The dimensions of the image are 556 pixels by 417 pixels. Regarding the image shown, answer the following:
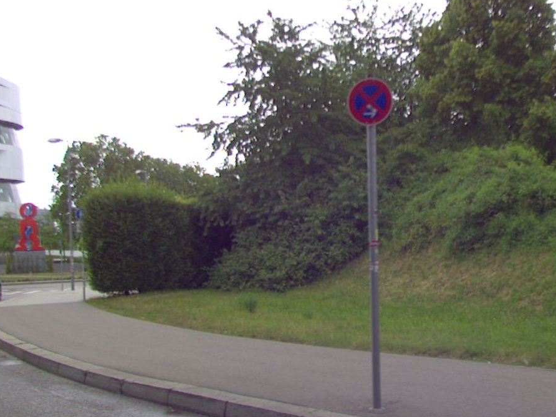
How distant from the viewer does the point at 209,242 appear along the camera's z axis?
28.0m

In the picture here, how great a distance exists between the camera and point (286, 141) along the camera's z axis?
2543cm

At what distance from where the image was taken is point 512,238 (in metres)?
15.3

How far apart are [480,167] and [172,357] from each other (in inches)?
494

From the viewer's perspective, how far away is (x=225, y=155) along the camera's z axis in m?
27.4

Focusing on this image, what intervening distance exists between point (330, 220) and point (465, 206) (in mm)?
7648

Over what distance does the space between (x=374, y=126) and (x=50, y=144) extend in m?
33.4

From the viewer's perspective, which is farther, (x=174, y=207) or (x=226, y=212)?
(x=226, y=212)

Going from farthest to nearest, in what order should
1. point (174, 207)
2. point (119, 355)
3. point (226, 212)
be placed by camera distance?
point (226, 212), point (174, 207), point (119, 355)

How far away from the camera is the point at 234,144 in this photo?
27376 millimetres

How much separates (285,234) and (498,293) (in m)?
11.5

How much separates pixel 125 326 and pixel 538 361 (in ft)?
30.9

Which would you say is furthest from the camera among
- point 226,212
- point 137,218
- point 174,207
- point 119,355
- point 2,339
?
point 226,212

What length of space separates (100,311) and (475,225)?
36.6 feet

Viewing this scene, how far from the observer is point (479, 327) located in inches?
435

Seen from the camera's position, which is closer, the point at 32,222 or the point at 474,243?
the point at 474,243

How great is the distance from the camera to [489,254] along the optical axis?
15.8 meters

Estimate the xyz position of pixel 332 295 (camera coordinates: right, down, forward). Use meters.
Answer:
(1.70, 2.64, 19.15)

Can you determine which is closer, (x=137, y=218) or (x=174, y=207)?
(x=137, y=218)

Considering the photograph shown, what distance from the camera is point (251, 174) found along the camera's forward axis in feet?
86.1

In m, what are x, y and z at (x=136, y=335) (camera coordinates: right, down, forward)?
(-2.78, 2.43, 12.34)

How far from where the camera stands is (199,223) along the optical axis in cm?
2662

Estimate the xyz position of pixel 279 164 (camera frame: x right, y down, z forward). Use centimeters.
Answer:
(9, -166, 2509)
